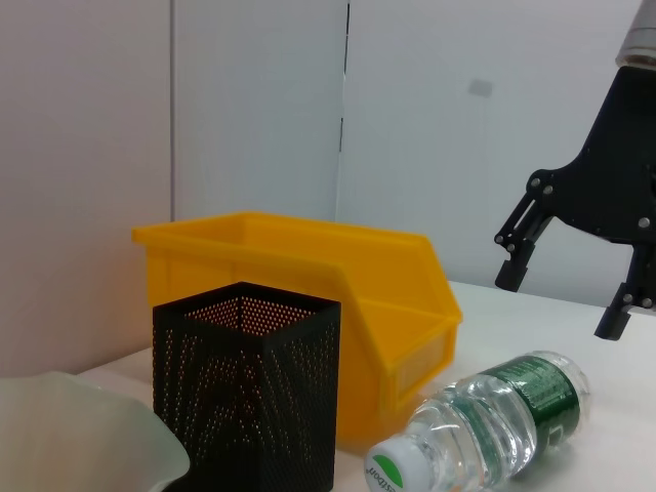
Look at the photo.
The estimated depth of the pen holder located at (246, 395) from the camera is 0.288 metres.
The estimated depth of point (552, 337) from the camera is 0.638 metres.
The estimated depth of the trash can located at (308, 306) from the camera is 0.344 metres.
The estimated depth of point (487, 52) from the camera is 0.808 metres.
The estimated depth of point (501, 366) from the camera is 0.402 metres.
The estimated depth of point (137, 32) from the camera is 0.509 metres.
